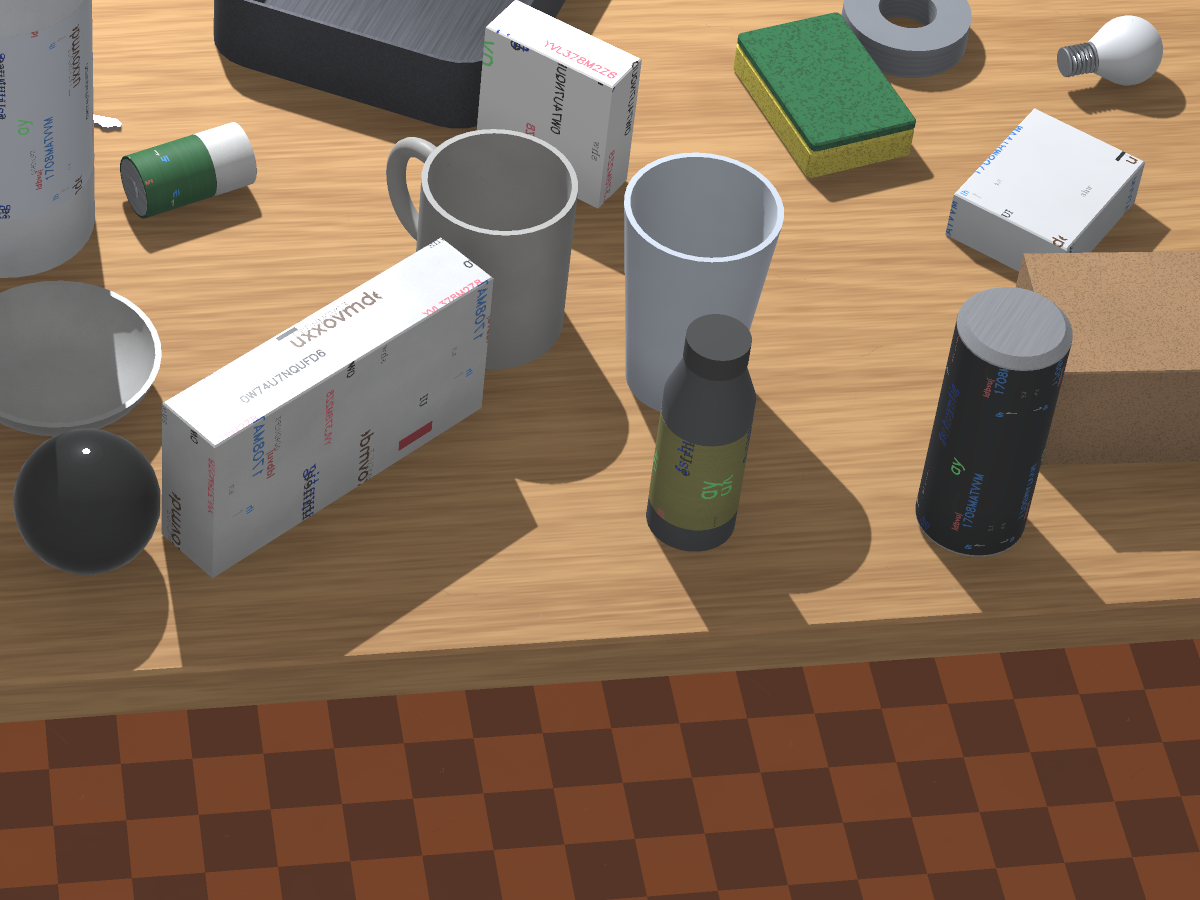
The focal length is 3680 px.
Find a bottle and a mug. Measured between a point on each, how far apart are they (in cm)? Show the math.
Bottle: at (703, 437), depth ≈ 167.6 cm
Mug: at (498, 199), depth ≈ 182.0 cm
Difference in the image plane ≈ 15.3 cm
Depth difference = 182.0 - 167.6 = 14.4 cm
Straight-line distance = sqrt(difference in the image plane^2 + depth difference^2) = sqrt(15.3^2 + 14.4^2) = 21.0 cm
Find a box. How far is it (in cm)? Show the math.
Pixel: (324, 406)
Edges: (162, 506), (491, 298)
Size in pixels = sqrt((491 - 162)^2 + (506 - 298)^2) = 389 px
Physical size ≈ 18.3 cm
Distance = focal length * physical size / size in pixels = 3680 * 18.3 / 389 = 173.1 cm
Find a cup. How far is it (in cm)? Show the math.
Pixel: (678, 284)
Edges: (625, 281), (764, 281)
Size in pixels = 764 - 625 = 139 px
Physical size ≈ 6.6 cm
Distance = focal length * physical size / size in pixels = 3680 * 6.6 / 139 = 174.7 cm
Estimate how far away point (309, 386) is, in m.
1.66
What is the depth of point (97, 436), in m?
1.66
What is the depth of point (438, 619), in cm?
168.9
